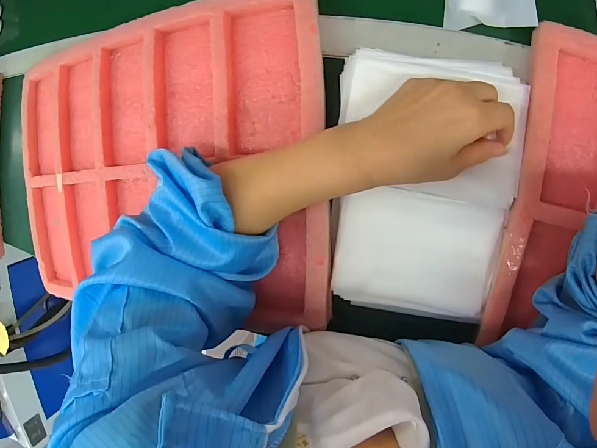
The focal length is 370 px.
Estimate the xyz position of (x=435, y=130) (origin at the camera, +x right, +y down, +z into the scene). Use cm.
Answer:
(9.0, -6.1, 22.8)

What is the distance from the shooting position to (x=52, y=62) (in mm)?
388

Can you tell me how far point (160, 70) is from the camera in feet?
1.124

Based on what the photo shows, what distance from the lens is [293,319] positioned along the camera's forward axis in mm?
350

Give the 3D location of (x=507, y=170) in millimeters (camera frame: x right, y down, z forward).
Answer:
(181, -46, 286)

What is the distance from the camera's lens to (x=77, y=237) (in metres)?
0.432

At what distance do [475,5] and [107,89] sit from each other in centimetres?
39.1

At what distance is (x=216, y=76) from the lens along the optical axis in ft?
1.050

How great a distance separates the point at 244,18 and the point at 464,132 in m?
0.230

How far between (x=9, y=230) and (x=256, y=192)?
0.583m

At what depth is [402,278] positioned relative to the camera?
33.2cm

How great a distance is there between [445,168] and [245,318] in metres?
0.224

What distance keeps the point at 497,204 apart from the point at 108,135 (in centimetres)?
40.8

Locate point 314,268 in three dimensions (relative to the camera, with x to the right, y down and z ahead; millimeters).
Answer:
(14, 40, 336)

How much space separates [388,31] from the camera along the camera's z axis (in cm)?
30.0

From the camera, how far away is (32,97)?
0.405 m

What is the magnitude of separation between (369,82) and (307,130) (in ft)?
0.222

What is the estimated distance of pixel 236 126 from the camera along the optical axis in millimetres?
341
